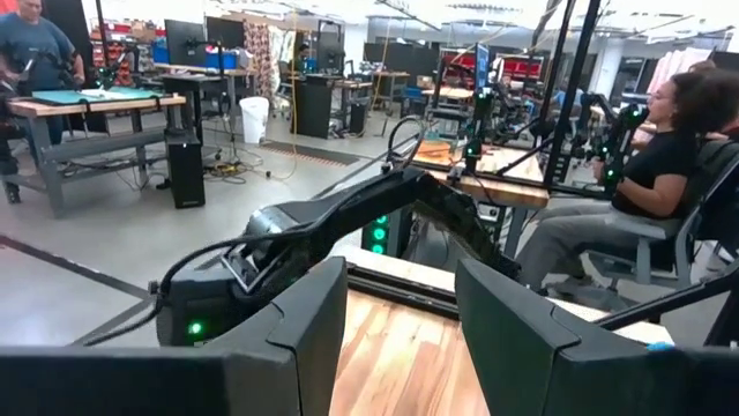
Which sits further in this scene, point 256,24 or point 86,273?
point 256,24

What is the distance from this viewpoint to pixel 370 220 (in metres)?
0.43

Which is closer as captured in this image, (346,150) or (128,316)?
(128,316)

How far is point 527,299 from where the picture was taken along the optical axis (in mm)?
78

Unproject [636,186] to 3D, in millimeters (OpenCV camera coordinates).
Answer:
(1212, -113, 1696)

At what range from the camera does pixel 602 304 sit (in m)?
2.02

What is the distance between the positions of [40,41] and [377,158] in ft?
12.30

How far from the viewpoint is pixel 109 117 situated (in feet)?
12.01

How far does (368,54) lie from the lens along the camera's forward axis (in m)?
5.91

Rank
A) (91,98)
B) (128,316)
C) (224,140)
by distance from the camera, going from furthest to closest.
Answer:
(224,140) → (91,98) → (128,316)

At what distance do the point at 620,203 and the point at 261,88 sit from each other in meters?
5.42

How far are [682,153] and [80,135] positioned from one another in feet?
14.37

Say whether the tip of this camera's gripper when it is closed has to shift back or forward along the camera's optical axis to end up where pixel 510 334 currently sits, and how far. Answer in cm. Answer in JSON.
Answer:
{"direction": "back", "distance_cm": 3.6}

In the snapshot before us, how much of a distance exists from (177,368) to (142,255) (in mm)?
2982

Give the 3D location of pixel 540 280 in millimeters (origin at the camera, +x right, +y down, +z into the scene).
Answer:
(951, 388, 2098)

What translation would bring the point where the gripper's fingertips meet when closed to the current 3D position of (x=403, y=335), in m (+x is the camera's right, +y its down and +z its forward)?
(0.051, 0.222, 0.616)

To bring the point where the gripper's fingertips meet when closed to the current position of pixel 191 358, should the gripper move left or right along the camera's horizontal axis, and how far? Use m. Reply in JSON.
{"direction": "left", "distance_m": 0.027}

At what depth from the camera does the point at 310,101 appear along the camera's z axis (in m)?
5.92

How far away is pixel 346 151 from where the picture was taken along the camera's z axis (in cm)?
572.4

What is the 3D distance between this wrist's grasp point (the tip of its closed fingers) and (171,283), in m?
0.29

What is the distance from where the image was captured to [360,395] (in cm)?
58.6

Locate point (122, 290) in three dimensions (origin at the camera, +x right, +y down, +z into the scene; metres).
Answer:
(-1.469, 0.467, 2.184)

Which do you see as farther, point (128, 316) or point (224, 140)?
point (224, 140)

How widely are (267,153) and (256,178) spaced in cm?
110.0

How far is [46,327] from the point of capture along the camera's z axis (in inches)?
72.80

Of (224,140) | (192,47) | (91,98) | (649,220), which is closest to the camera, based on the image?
(649,220)

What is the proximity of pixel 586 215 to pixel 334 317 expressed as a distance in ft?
6.95
